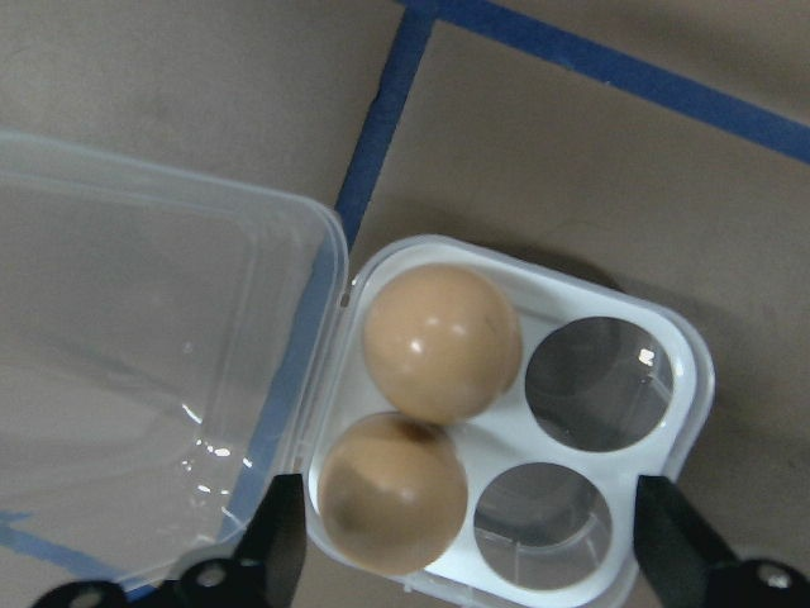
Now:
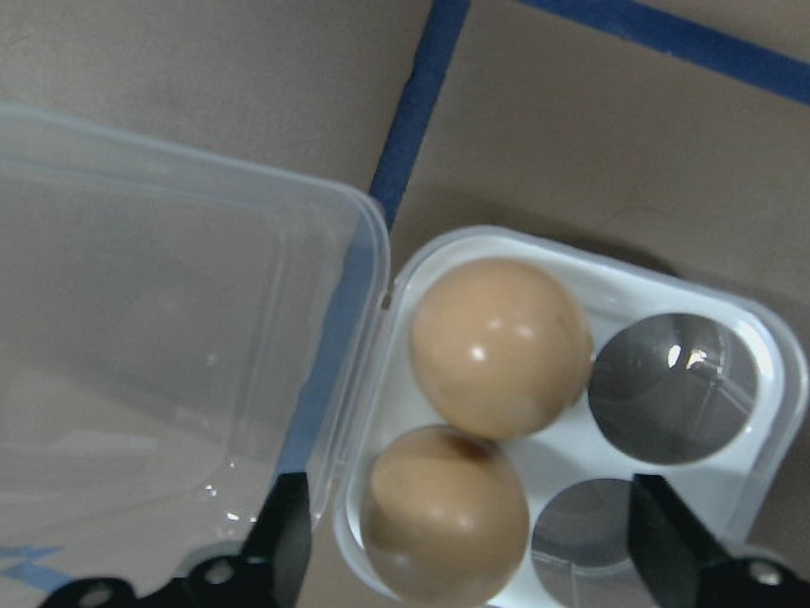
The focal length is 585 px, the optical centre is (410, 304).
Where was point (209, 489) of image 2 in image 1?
[185, 464]
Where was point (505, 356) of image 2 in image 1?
[442, 351]
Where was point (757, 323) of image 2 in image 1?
[673, 329]
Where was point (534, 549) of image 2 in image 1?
[479, 526]
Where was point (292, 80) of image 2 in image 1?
[270, 96]
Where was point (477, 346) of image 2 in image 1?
[418, 342]
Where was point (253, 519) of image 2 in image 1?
[227, 496]
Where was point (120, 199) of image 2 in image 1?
[110, 199]
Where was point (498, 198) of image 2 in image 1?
[453, 208]
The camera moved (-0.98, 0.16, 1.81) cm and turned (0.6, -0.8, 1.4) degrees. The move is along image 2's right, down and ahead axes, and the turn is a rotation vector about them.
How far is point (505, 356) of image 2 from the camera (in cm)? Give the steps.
In image 1: (442, 351)
Lens distortion: small
Corrected for the turn = (442, 351) rotated by (-0.6, 0.8, -1.4) degrees = (451, 356)
Shift in x = 451 − 505 = -54 px
Pixels from centre = 451 − 410 = 41 px
Depth = (focal length × move right − pixels from centre × move ahead) ÷ shift = (585 × (-0.98) − 41 × 1.81) ÷ (-54) = (-573.3 − 74.21) ÷ (-54) = -647.51 ÷ (-54) = 12.0 cm
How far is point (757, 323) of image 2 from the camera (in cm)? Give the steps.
In image 1: (673, 329)
Lens distortion: small
Corrected for the turn = (673, 329) rotated by (-0.6, 0.8, -1.4) degrees = (684, 329)
Shift in x = 684 − 757 = -73 px
Pixels from centre = 684 − 410 = 274 px
Depth = (focal length × move right − pixels from centre × move ahead) ÷ shift = (585 × (-0.98) − 274 × 1.81) ÷ (-73) = (-573.3 − 495.94) ÷ (-73) = -1069.24 ÷ (-73) = 14.6 cm
